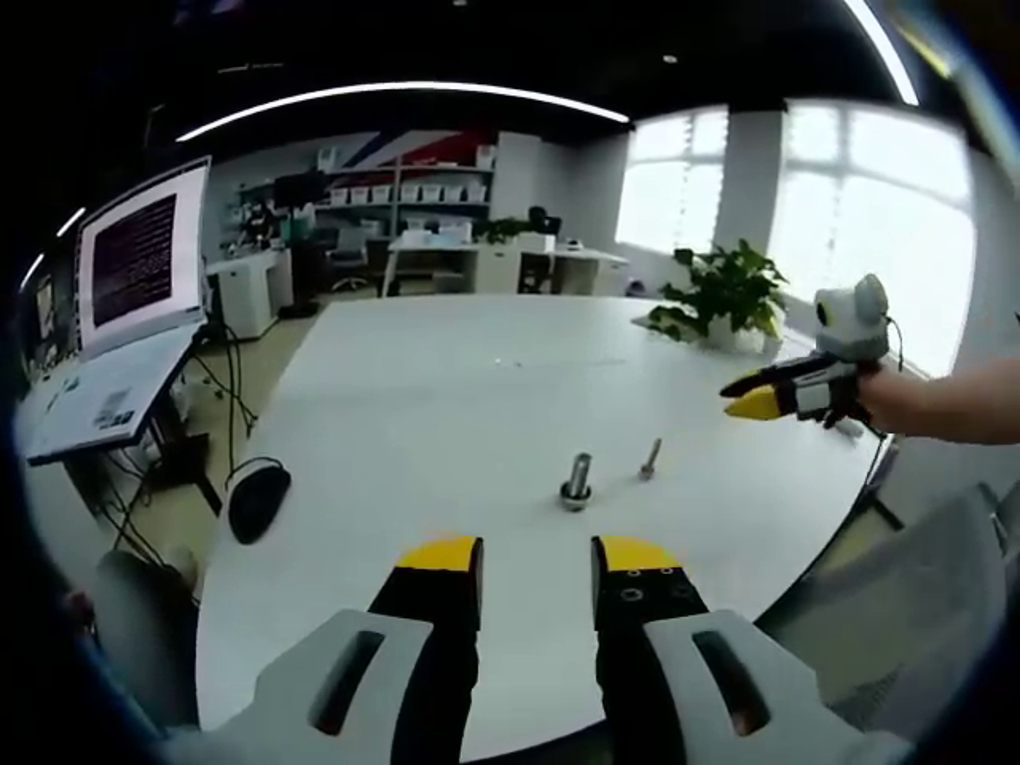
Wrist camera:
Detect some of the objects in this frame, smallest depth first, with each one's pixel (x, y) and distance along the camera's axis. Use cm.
metal bolt: [580, 467], 34.3 cm
white desk: [534, 427], 49.4 cm
green potted plant: [730, 292], 84.0 cm
white desk: [490, 270], 298.9 cm
white cabinet: [494, 270], 299.0 cm
green potted plant: [501, 230], 324.3 cm
black office chair: [534, 270], 390.2 cm
gray mesh chair: [348, 258], 414.9 cm

